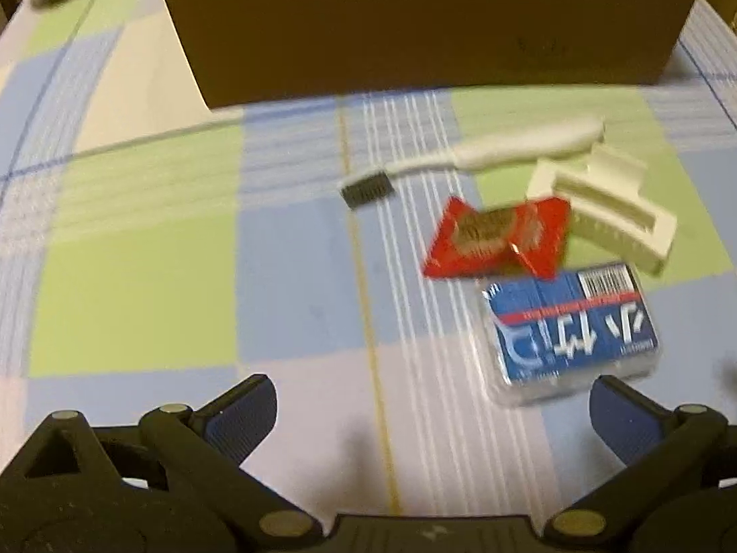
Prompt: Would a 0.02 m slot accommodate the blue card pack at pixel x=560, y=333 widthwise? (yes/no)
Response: no

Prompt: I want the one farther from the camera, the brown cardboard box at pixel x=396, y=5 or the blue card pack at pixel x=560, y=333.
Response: brown cardboard box

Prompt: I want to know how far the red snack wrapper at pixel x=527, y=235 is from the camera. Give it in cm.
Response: 24.6

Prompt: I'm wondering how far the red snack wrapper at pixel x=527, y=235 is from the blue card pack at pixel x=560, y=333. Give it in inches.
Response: 2.1

